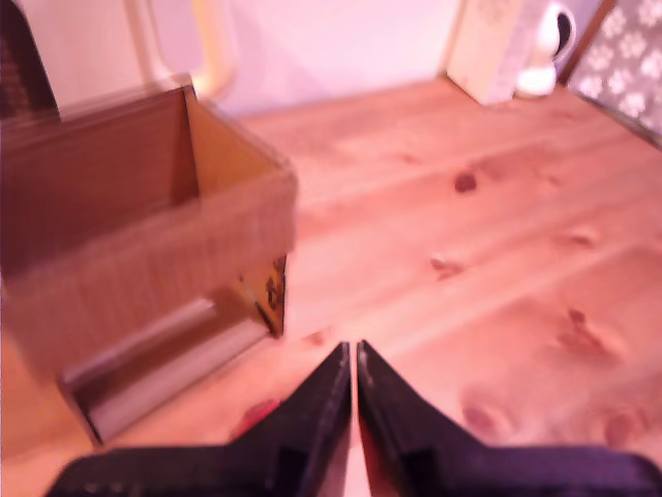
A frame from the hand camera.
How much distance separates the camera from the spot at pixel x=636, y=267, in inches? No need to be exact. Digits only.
18

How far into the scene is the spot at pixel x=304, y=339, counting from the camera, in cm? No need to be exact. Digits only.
37

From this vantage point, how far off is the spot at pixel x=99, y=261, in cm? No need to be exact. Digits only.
22

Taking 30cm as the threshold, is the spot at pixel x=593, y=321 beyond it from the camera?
Yep.

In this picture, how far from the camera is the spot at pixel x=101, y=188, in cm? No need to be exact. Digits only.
32

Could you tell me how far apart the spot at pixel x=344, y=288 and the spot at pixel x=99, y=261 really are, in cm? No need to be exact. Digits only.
22

